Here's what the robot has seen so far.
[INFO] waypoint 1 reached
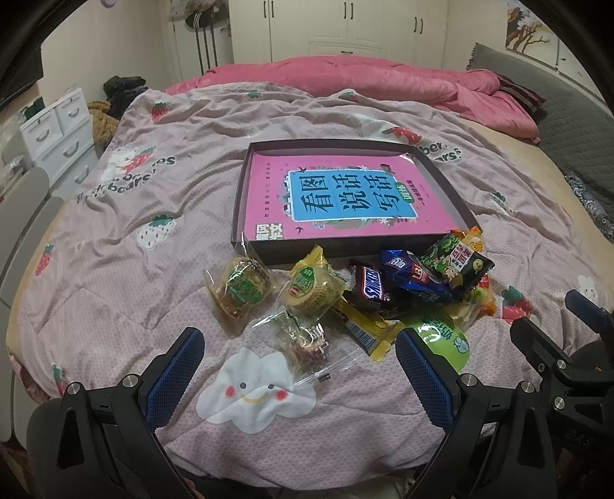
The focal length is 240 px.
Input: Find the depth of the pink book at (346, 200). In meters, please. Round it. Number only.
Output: 0.30
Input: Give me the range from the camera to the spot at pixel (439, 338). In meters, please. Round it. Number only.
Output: 0.18
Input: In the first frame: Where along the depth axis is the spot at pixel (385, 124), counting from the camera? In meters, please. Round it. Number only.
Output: 0.42
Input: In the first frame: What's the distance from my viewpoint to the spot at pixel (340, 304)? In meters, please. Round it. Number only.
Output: 0.19
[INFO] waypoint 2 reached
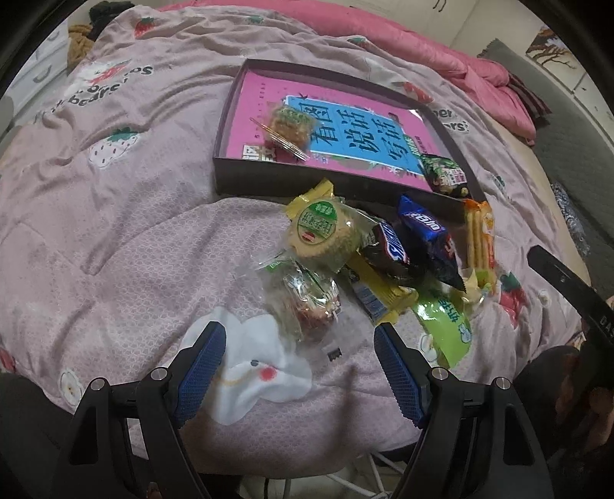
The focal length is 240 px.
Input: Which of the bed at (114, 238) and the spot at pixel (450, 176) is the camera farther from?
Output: spot at pixel (450, 176)
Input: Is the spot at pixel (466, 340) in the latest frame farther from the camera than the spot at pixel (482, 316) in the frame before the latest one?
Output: No
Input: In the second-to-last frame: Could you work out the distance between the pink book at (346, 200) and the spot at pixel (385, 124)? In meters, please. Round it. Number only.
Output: 0.27
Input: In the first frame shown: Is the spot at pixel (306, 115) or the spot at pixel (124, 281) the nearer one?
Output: spot at pixel (124, 281)
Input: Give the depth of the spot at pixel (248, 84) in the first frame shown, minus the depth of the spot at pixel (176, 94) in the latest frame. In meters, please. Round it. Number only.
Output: 0.33
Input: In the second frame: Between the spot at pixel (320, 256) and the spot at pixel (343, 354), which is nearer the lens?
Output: spot at pixel (320, 256)
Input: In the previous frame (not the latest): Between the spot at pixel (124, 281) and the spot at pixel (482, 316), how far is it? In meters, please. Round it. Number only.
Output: 0.41
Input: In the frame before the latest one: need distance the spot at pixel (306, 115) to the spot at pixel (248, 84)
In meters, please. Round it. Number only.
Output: 0.26
